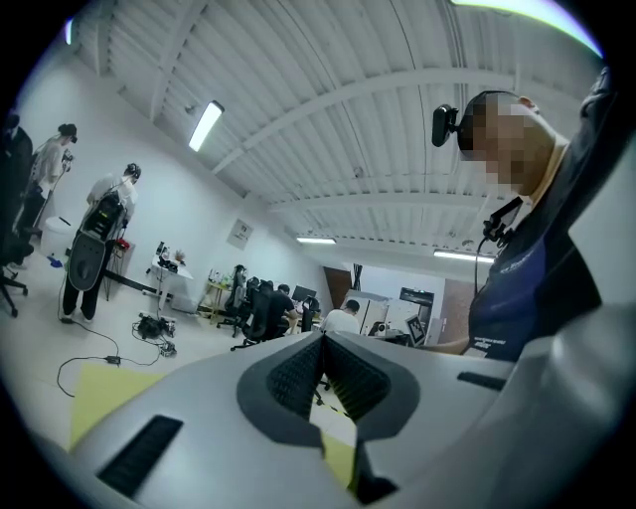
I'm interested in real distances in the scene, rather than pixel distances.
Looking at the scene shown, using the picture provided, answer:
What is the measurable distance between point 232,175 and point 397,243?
13.620 ft

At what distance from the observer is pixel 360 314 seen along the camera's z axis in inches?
176.13

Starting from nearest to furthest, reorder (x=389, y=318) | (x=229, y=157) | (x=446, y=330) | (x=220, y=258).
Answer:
(x=229, y=157), (x=220, y=258), (x=389, y=318), (x=446, y=330)

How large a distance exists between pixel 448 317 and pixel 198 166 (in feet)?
30.365

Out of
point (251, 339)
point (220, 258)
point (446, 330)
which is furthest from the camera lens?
point (446, 330)

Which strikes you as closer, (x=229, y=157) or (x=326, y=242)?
(x=229, y=157)

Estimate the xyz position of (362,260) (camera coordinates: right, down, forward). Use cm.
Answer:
(107.3, 11.5, 399.1)

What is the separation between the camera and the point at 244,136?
181.1cm

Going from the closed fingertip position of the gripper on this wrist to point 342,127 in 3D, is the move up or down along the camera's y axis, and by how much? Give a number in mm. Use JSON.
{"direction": "up", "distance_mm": 1540}

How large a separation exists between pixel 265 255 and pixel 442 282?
303.93 inches

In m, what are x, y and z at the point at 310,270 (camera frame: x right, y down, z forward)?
(-0.437, 0.516, 5.412)

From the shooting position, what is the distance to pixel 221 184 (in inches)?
108.96

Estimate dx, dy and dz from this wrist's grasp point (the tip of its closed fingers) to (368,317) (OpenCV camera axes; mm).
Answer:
(1387, 1816, 4207)

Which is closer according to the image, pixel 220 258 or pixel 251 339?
pixel 251 339

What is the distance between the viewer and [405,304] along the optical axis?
3.919 meters

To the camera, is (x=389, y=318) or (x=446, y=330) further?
(x=446, y=330)

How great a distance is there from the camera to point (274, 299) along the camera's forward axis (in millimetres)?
1965

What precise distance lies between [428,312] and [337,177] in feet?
24.879

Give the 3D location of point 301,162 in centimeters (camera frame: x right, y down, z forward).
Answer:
(-32.7, -147.0, 210.3)

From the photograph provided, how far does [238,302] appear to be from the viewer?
2454 mm

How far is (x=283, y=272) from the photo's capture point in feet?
14.329

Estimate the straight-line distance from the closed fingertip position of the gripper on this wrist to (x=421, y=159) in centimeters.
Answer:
210.7

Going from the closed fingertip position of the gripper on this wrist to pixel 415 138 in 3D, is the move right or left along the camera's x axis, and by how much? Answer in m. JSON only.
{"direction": "right", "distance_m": 0.992}

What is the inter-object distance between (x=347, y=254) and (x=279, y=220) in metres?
2.172

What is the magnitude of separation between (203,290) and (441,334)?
27.273 feet

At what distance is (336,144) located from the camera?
1.653 m

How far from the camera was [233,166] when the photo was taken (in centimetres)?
256.1
